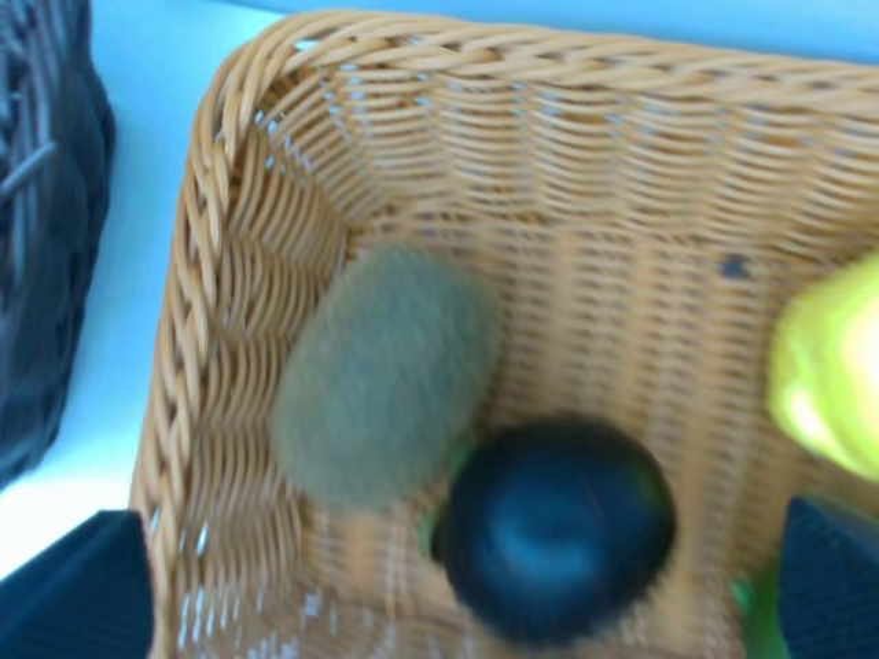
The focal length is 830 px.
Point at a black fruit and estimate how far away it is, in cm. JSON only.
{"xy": [556, 527], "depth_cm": 19.9}
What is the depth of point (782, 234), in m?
0.259
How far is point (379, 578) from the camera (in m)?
0.273
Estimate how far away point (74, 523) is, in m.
0.278
